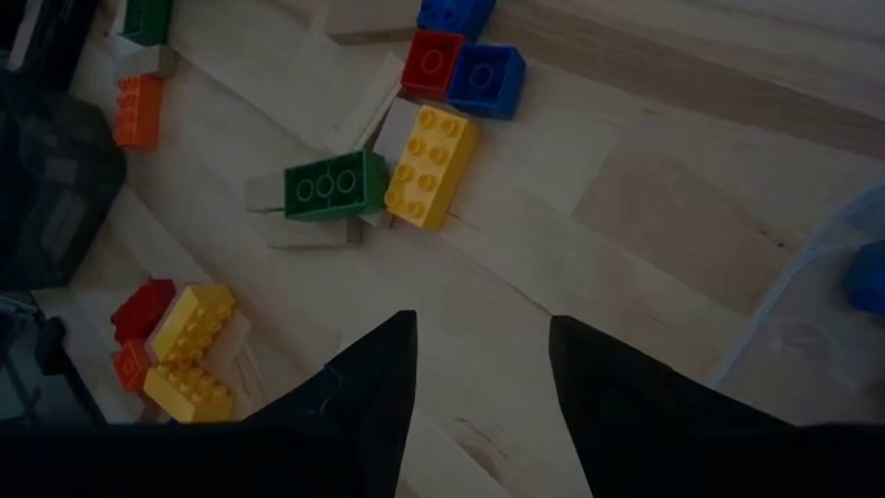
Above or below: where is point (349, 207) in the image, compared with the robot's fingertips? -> above
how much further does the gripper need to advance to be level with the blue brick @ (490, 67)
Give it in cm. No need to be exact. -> 16
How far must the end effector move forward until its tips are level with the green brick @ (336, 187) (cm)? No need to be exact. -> 16
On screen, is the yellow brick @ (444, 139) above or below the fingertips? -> above
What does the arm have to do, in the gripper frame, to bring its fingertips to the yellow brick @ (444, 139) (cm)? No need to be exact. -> left 1, up 3 and forward 16
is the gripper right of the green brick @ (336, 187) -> yes
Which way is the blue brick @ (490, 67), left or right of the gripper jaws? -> right
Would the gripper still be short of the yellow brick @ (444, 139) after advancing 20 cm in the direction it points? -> no
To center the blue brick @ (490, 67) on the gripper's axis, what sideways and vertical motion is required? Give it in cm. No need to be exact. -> right 1 and up 6
